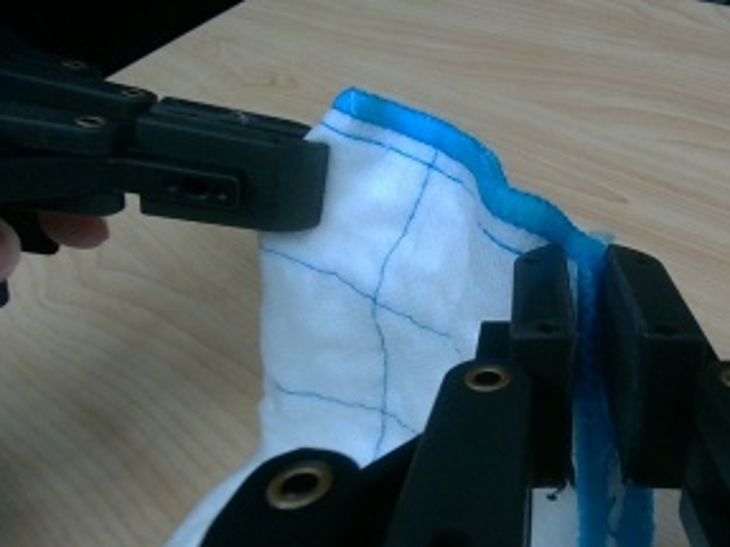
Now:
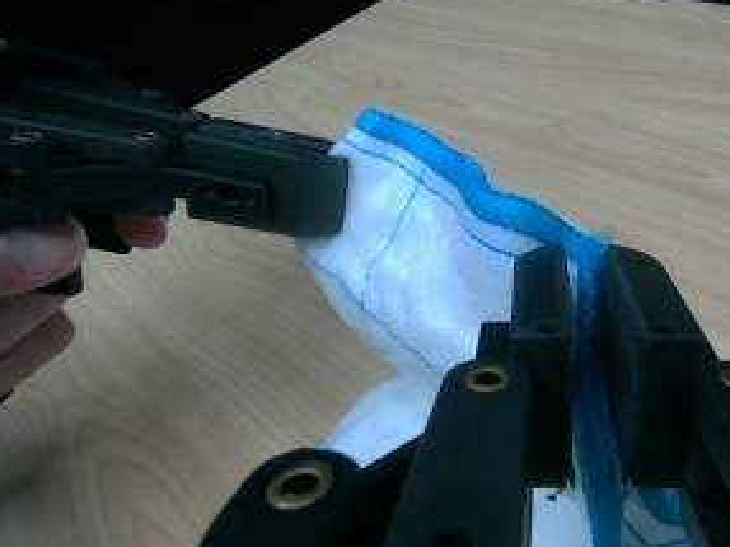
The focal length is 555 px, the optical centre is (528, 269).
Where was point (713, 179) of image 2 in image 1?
[630, 205]
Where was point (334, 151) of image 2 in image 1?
moved
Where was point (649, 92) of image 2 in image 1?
[567, 97]
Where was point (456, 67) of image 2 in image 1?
[358, 63]
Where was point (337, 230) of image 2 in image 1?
moved
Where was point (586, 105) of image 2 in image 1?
[497, 112]
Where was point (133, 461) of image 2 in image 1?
out of view
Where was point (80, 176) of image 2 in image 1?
moved
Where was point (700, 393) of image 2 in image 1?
on the gripper
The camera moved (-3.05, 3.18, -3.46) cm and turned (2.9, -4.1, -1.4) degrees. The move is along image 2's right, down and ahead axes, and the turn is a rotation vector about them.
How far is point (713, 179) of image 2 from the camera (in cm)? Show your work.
In image 1: (630, 205)
Lens distortion: small
Corrected for the turn = (630, 205) rotated by (-2.9, 4.1, 1.4) degrees = (672, 236)
Disparity in y = 236 - 179 = 57 px
Pixels from centre = 236 - 269 = -33 px
Depth = (focal length * move down - pixels from centre * move ahead) / disparity = (555 * 3.18 - (-33) * (-3.46)) / 57 = (1764.9 - 114.18) / 57 = 1650.72 / 57 = 29.0 cm
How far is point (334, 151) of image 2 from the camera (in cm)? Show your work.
In image 1: it moved, so can't triangulate
Depth ≈ 15.2 cm
